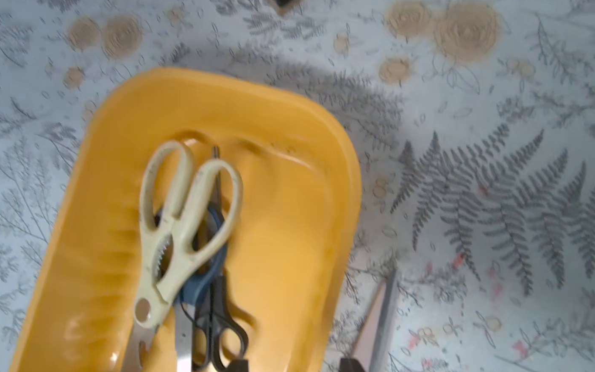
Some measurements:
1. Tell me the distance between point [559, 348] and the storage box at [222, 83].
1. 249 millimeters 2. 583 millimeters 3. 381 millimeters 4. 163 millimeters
1.
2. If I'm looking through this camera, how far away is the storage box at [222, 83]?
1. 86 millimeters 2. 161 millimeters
2.
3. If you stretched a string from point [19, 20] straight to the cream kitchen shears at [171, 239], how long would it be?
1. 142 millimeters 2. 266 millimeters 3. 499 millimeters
2.
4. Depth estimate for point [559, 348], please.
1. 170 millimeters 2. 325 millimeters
1.
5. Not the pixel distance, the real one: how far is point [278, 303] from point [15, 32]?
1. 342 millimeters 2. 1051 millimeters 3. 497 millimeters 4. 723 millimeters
1.
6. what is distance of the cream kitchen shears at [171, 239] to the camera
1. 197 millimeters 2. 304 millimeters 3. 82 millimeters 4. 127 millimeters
1.
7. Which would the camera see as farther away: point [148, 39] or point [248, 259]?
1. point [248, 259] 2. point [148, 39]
2.
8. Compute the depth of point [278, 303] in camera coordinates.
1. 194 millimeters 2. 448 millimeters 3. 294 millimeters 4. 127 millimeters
1.
